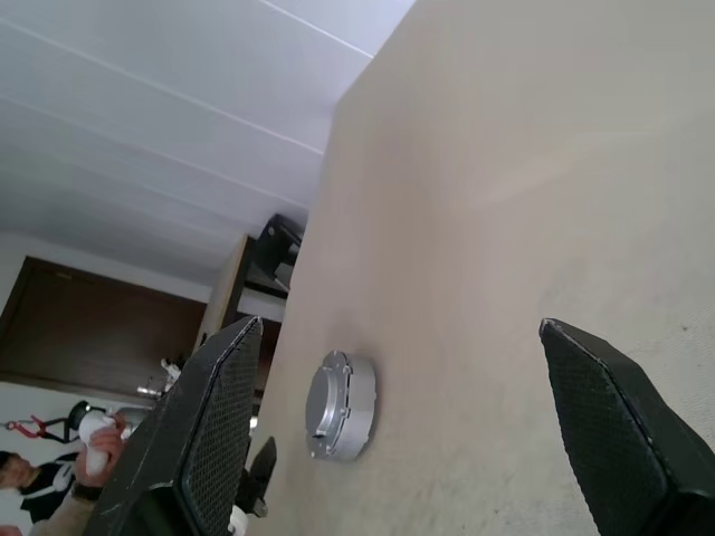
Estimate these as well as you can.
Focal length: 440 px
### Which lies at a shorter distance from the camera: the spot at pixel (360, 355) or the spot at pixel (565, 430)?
The spot at pixel (565, 430).

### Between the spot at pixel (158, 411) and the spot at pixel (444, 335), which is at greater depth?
The spot at pixel (444, 335).

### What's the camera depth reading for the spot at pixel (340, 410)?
333 millimeters.

